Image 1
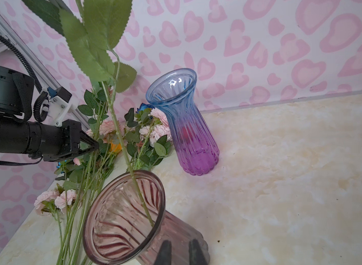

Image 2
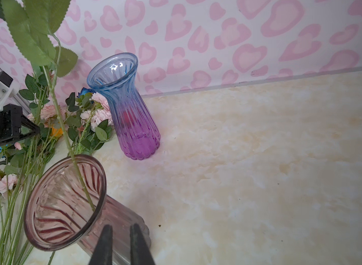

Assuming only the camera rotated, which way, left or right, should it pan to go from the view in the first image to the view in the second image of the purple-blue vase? right
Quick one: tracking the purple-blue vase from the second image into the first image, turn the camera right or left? right
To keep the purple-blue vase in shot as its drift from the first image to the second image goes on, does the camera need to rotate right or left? left
